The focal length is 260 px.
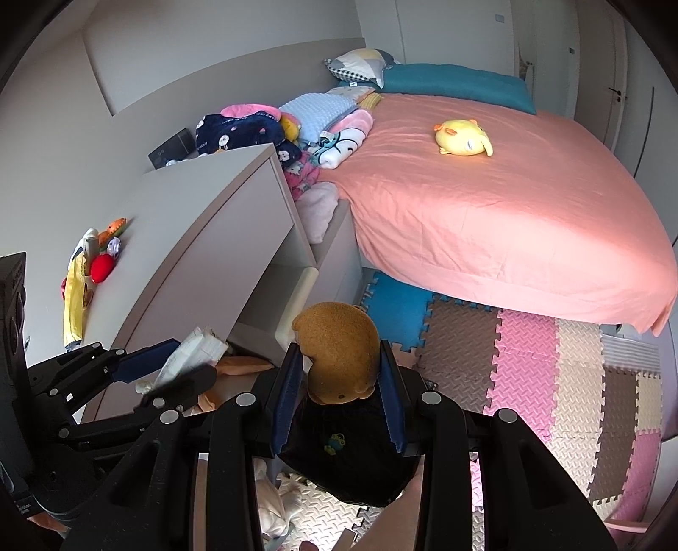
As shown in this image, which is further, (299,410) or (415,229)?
(415,229)

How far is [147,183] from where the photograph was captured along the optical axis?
45.3 centimetres

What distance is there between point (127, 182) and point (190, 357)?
71.1 cm

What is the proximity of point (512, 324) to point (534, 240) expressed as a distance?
1.249 ft

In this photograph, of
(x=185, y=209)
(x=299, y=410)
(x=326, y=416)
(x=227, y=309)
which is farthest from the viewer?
(x=326, y=416)

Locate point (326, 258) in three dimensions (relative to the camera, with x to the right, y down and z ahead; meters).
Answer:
(-0.034, -0.068, 0.671)

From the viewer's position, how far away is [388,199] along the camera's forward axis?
0.724m

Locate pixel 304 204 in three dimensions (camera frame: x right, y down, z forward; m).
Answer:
(-0.097, -0.225, 0.693)

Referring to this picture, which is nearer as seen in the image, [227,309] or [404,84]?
[227,309]

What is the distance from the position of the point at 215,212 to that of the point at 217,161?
15.3cm

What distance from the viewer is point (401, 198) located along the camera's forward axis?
2.328 ft

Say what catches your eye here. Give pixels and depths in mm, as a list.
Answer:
- black bin (348, 458): 665 mm

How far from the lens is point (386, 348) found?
105mm

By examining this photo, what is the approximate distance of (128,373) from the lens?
4.76 inches

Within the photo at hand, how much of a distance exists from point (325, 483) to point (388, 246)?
2.373 feet

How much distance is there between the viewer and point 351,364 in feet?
0.328

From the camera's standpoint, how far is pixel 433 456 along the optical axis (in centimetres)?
5.1

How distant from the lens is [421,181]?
70.0 cm
